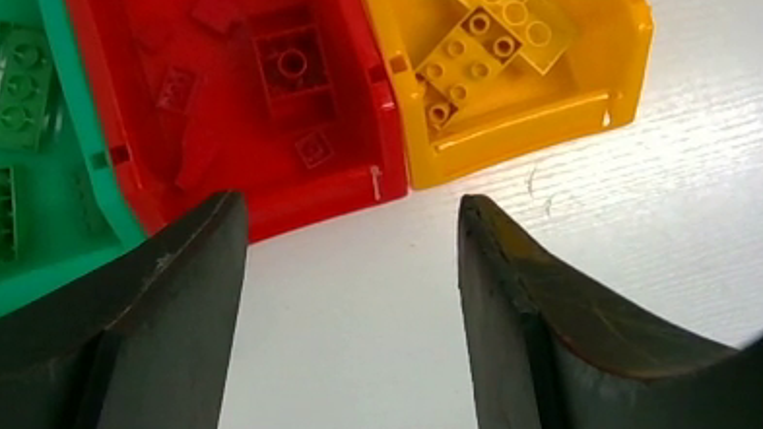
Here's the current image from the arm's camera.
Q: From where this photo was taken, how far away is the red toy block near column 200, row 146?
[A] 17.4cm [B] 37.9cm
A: [B]
